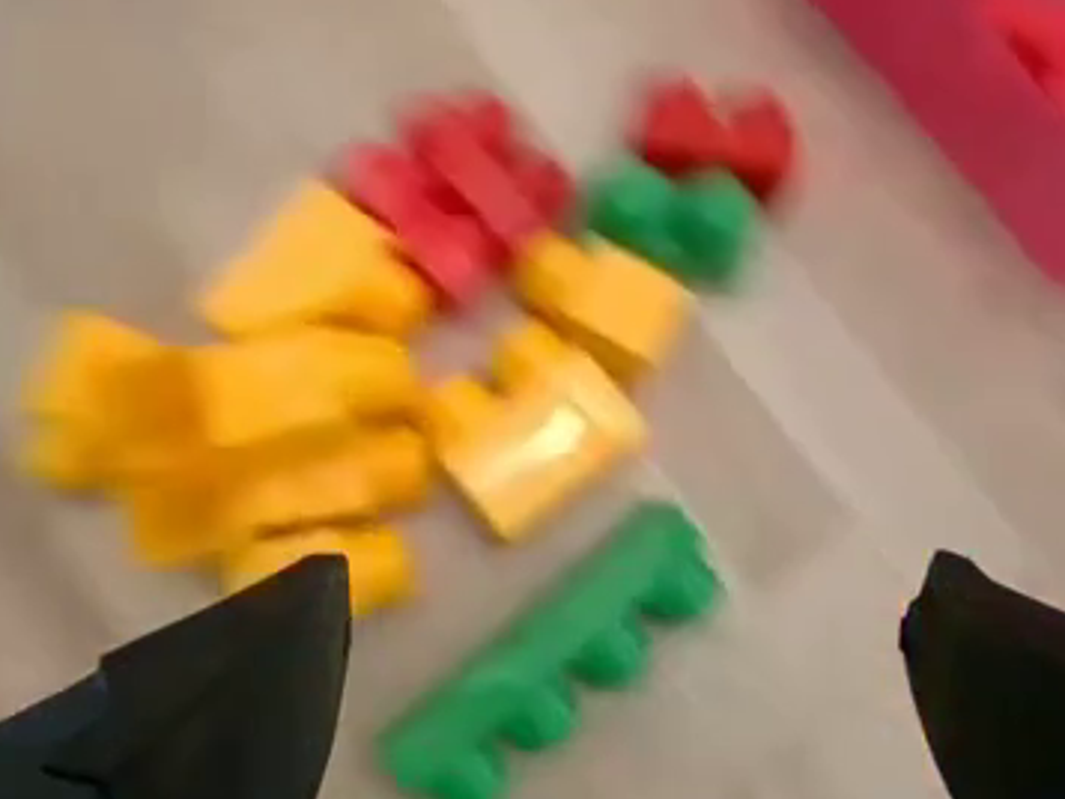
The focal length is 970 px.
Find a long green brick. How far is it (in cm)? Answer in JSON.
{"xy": [541, 663], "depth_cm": 32.1}
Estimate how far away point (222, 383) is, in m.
0.294
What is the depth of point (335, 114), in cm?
37.7
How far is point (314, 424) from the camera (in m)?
0.301
